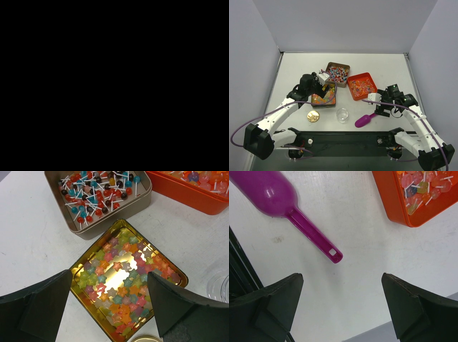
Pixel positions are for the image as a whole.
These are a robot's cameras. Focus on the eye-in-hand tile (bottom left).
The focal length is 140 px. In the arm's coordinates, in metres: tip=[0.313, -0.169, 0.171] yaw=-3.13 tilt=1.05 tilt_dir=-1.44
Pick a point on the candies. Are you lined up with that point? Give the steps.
Candies: pixel (117, 266)
Going straight down, the gripper lands at: (126, 277)
Gap right in the picture: about -0.019 m
Gap up in the picture: about 0.023 m
Picture right, in the arm's axes = (cos(yaw), sin(yaw)) = (cos(-3.13), sin(-3.13)) = (-1.000, -0.012)
Picture up, in the arm's axes = (-sin(yaw), cos(yaw)) = (0.012, -1.000)
Move = gap right * picture right + gap up * picture up = -0.019 * (-1.000, -0.012) + 0.023 * (0.012, -1.000) = (0.019, -0.023) m
Goal = tip + move = (0.313, -0.169) + (0.019, -0.023) = (0.332, -0.192) m
Distance to move = sqrt(0.019^2 + (-0.023)^2) = 0.030 m
Lined up (within 0.02 m)? 0.030 >= 0.02, so no
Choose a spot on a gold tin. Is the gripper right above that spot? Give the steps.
Gold tin: pixel (94, 244)
Going straight down, the gripper lands at: (126, 277)
Gap right in the picture: about -0.057 m
Gap up in the picture: about 0.062 m
Picture right, in the arm's axes = (cos(yaw), sin(yaw)) = (cos(-3.13), sin(-3.13)) = (-1.000, -0.012)
Picture up, in the arm's axes = (-sin(yaw), cos(yaw)) = (0.012, -1.000)
Move = gap right * picture right + gap up * picture up = -0.057 * (-1.000, -0.012) + 0.062 * (0.012, -1.000) = (0.058, -0.061) m
Goal = tip + move = (0.313, -0.169) + (0.058, -0.061) = (0.371, -0.230) m
Distance to move = sqrt(0.058^2 + (-0.061)^2) = 0.084 m
Lined up (within 0.02 m)? 0.084 >= 0.02, so no
